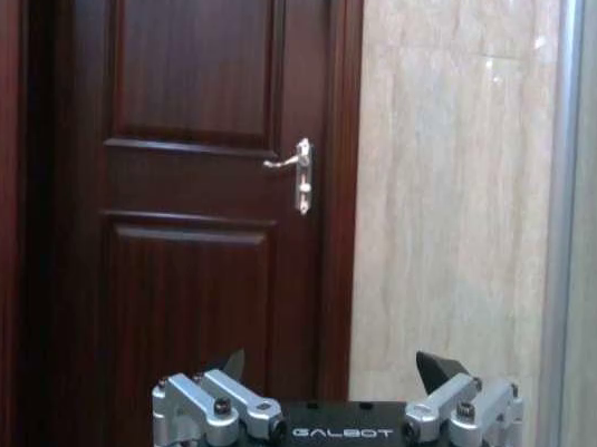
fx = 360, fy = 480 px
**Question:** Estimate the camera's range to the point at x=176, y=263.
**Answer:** 946 mm.

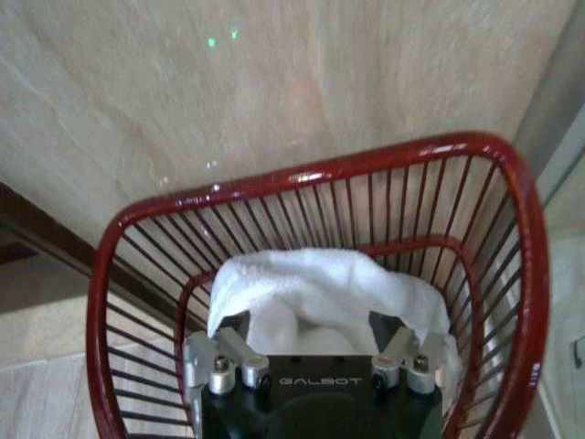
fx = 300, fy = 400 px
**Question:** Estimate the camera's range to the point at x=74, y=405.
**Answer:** 771 mm.

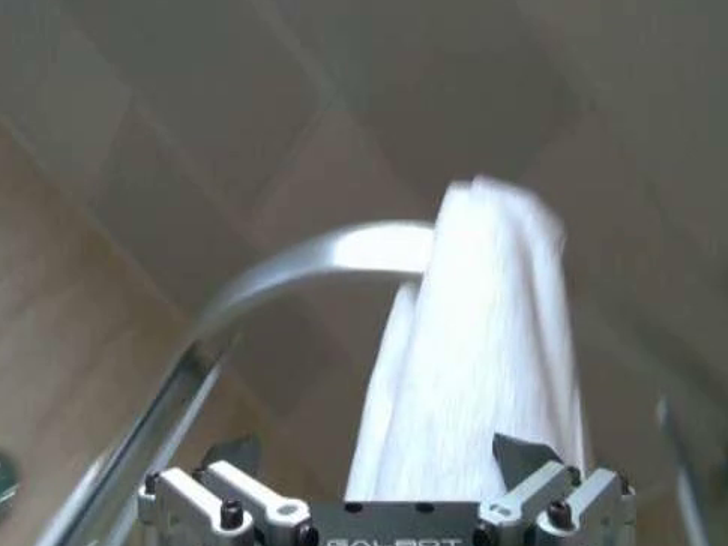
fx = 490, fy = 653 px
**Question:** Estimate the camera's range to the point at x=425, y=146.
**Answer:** 815 mm.

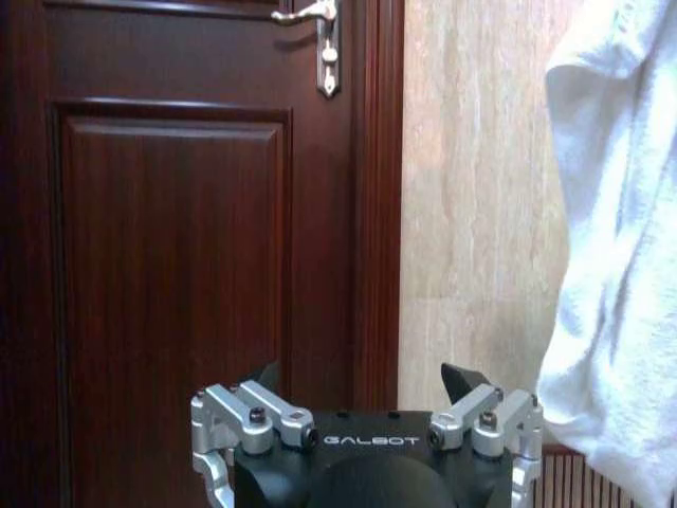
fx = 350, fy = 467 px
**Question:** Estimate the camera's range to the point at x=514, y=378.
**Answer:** 619 mm.

